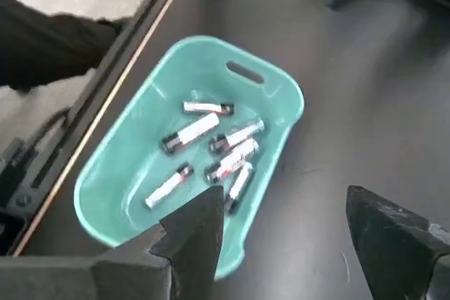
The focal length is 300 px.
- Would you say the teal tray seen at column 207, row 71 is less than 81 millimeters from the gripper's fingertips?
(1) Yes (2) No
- 2
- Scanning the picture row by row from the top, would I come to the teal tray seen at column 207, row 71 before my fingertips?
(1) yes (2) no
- 1
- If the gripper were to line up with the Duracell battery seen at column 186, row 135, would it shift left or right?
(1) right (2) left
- 2
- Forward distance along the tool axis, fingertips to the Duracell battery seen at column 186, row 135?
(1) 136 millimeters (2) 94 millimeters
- 1
